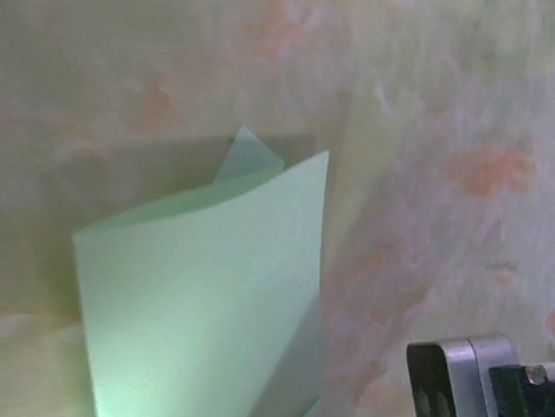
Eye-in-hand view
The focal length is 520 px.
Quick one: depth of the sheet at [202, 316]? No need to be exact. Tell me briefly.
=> Close to 15 cm.
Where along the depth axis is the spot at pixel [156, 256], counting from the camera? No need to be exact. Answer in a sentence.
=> The spot at pixel [156, 256] sits about 13 cm away.
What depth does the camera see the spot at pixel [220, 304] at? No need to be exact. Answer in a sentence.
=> The camera is 15 cm from the spot at pixel [220, 304].
